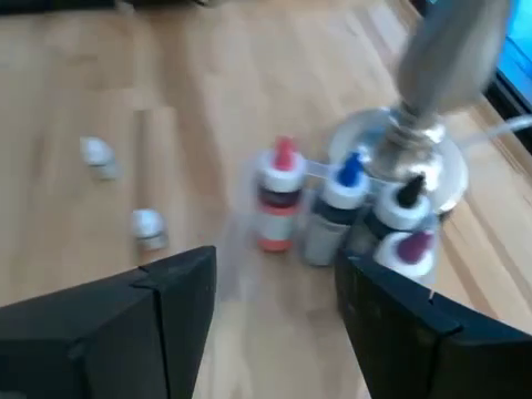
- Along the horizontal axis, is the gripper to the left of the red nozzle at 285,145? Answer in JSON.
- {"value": true}
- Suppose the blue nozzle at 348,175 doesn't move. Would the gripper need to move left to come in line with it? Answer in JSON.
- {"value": false}
